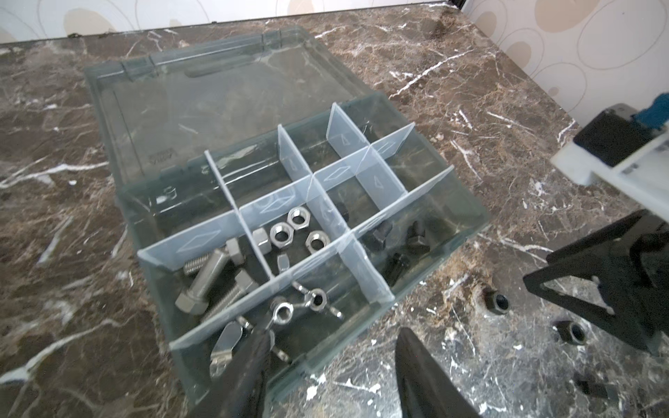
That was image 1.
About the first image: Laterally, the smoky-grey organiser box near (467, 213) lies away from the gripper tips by 155 mm right.
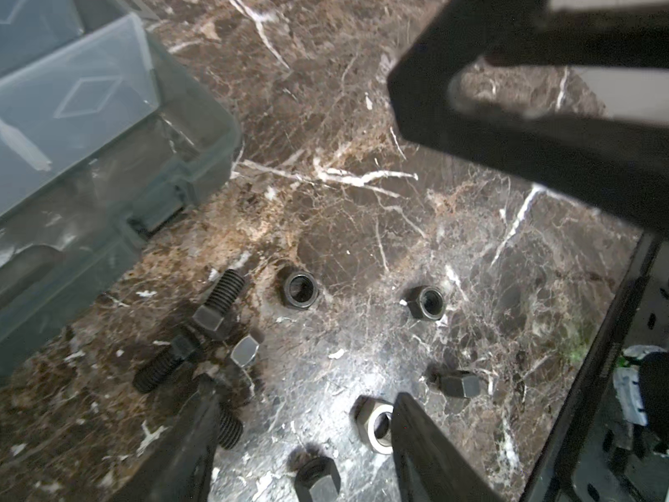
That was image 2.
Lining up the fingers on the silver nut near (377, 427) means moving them 43 mm right and 73 mm down.
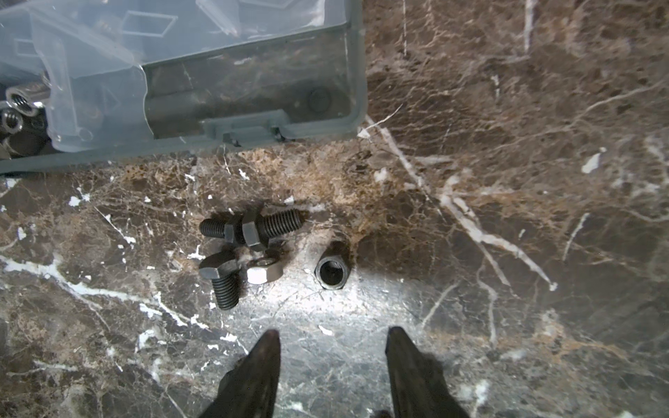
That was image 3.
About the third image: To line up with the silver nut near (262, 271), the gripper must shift left.
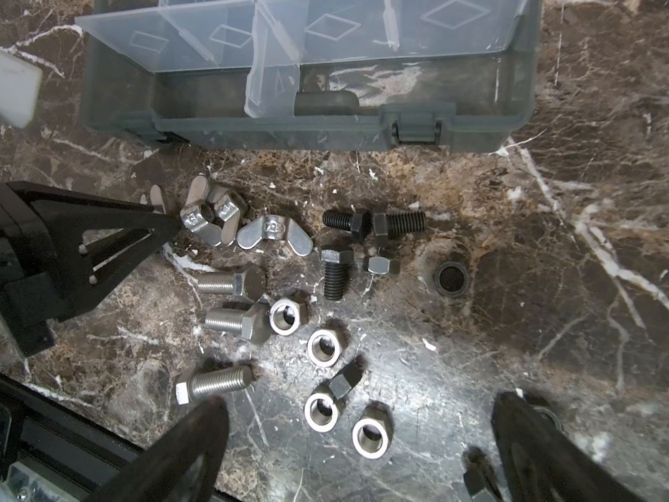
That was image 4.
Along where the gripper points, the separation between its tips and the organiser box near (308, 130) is 112 mm.
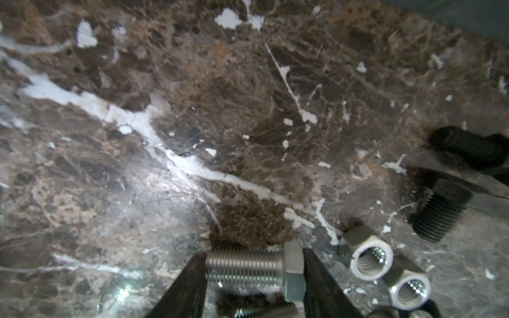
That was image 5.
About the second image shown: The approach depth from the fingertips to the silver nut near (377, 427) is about 40 mm.
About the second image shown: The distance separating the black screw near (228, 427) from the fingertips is 63 mm.
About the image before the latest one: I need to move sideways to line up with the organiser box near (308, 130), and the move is 31 mm left.
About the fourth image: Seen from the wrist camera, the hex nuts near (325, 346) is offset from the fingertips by 27 mm left.
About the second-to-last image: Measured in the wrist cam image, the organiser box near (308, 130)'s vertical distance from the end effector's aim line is 72 mm up.
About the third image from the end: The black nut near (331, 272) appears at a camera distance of 150 mm.
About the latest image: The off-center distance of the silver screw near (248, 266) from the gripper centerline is 3 mm left.
